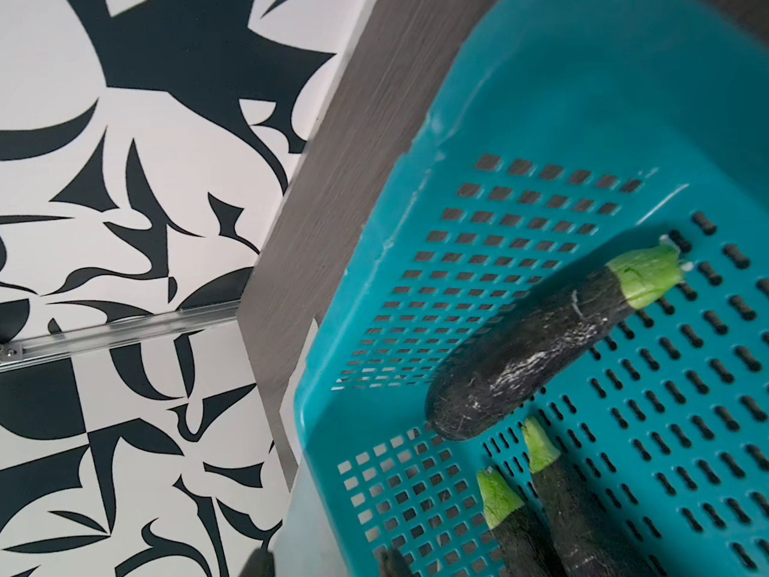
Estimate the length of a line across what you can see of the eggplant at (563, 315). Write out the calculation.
Physical span ~ 13.7 cm
Edge pixels: (428, 421), (652, 248)
Apparent span = sqrt((652 - 428)**2 + (421 - 248)**2) = 283 px
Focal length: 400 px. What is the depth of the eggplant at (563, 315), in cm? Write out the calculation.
Depth = focal length * physical span / apparent span = 400 * 13.7 / 283 = 19.4 cm
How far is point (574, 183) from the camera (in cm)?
14.6
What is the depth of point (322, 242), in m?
0.43
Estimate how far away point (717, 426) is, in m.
0.16
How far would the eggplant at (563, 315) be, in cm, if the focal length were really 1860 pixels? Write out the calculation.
Depth = focal length * physical span / apparent span = 1860 * 13.7 / 283 = 90.0 cm
